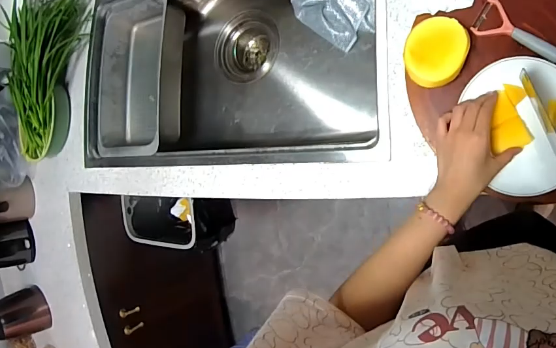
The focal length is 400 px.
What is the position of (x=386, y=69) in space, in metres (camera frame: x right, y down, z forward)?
(0.170, -0.168, 0.613)

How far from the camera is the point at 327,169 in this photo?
2.154 ft

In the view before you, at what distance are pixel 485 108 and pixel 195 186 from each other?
54.7cm

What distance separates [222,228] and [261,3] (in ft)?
1.751

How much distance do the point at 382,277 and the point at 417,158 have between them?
24.4cm

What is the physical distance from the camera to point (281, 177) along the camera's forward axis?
2.292ft

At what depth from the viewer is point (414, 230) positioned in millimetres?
451

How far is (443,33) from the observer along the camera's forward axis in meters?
0.468

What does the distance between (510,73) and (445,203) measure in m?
0.216

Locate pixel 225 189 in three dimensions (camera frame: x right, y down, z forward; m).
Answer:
(-0.100, 0.029, 0.751)

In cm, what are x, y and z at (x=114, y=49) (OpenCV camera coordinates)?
(-44.6, -29.1, 94.3)

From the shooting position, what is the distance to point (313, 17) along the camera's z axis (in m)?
0.842

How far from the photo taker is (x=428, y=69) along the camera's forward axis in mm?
490

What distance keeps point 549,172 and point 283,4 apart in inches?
27.15

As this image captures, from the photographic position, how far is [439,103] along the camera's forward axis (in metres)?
0.536

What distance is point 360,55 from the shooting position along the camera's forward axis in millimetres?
829

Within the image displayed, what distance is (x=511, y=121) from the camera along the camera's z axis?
485 mm
